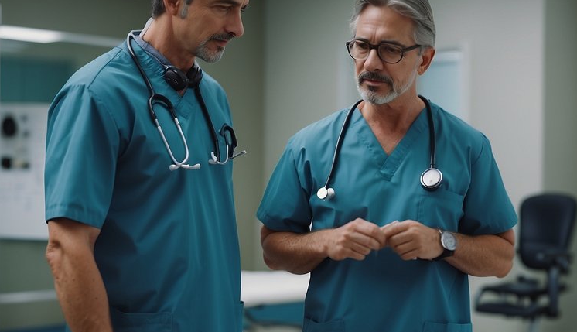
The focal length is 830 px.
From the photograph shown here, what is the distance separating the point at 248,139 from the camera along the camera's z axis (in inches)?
300

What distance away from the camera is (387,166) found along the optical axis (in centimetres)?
180

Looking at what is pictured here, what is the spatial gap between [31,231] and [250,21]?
3.16m

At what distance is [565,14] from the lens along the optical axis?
18.1ft

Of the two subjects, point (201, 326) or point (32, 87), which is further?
point (32, 87)

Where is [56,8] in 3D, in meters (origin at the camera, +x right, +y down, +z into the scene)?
(-1.89, -1.28, 6.98)

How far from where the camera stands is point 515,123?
5500mm

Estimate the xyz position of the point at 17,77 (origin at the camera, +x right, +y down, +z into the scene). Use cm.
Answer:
(-171, -56, 541)

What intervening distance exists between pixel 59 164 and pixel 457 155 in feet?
2.75

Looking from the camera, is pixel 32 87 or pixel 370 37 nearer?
pixel 370 37

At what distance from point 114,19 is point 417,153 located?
5.93 m

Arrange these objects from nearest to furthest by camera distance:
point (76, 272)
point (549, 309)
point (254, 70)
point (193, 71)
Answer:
1. point (76, 272)
2. point (193, 71)
3. point (549, 309)
4. point (254, 70)

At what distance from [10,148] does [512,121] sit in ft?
10.7

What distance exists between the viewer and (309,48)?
272 inches

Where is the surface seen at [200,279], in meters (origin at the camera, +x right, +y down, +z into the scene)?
(-0.17, 0.22, 1.60)

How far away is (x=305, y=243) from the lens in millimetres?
1747

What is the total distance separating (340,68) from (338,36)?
25 centimetres

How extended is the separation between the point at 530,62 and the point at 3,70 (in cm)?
341

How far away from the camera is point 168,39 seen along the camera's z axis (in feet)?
5.48

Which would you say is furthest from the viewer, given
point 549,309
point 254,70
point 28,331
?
point 254,70

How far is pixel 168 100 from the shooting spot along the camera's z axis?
1.63m

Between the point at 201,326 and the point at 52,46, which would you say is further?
the point at 52,46

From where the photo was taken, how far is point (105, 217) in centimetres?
153
